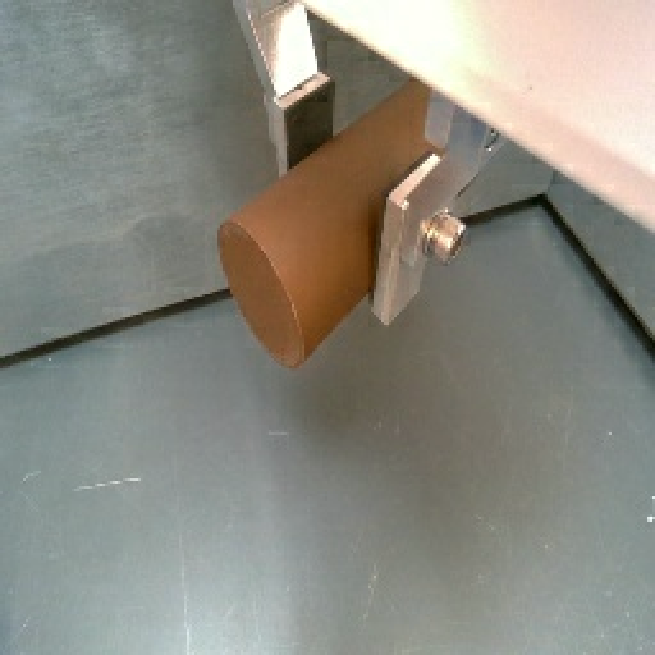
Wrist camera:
depth from camera for the point at x=116, y=177
1) 210 mm 2) 56 mm 3) 109 mm 4) 29 mm
1
The point at x=433, y=507 closer than 100 mm to the lens?
1) Yes 2) No
2
So how far away from us is the point at x=236, y=113 in this picture?
1) 217 mm 2) 414 mm
1
Is distance camera to the point at x=147, y=47 smaller than 400 mm?
1) Yes 2) No
1
How far from the camera would you say the point at x=505, y=162 is?
1) 255 mm 2) 703 mm 3) 502 mm 4) 358 mm
1
How far away does the point at x=116, y=536 sit from the point where this was shot?
1) 89 mm 2) 46 mm 3) 174 mm
3
How far is the point at x=149, y=139 from me, looking through this camera?
1) 309 mm 2) 210 mm 3) 143 mm 4) 97 mm
2
What's the distance between the point at x=116, y=177 and the point at x=236, y=113?
1) 14 mm 2) 149 mm 3) 31 mm 4) 68 mm
4
